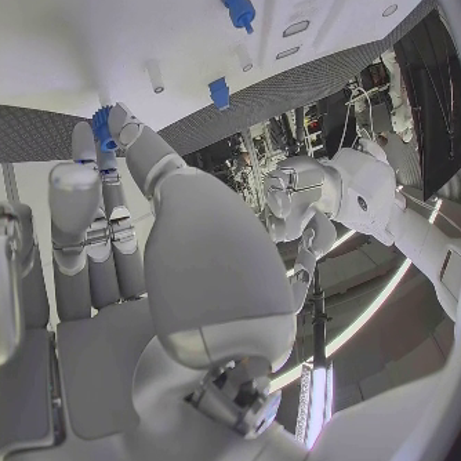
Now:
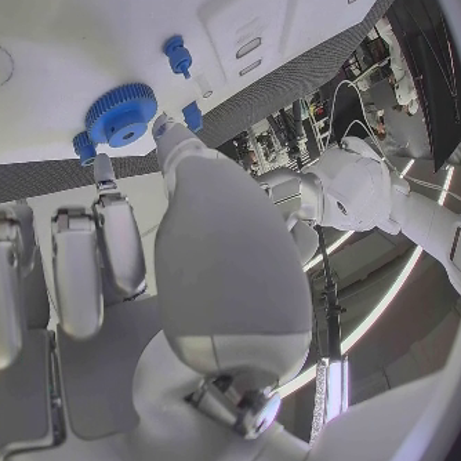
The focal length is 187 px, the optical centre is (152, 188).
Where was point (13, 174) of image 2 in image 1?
[7, 125]
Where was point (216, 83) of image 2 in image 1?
[254, 59]
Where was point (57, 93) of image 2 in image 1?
[92, 7]
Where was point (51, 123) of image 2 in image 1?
[71, 54]
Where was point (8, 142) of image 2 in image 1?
[11, 71]
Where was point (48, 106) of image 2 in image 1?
[75, 26]
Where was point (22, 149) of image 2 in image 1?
[26, 87]
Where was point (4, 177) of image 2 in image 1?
out of view
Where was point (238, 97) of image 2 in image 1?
[259, 86]
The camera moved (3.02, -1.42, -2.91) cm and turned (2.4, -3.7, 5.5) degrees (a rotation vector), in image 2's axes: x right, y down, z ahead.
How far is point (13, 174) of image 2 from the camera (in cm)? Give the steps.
Same point in image 1: (7, 125)
Lens distortion: too large to triangulate
Estimated depth ≈ 17.0 cm
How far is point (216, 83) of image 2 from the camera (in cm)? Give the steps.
Same point in image 1: (254, 59)
Lens distortion: too large to triangulate
Estimated depth ≈ 18.4 cm
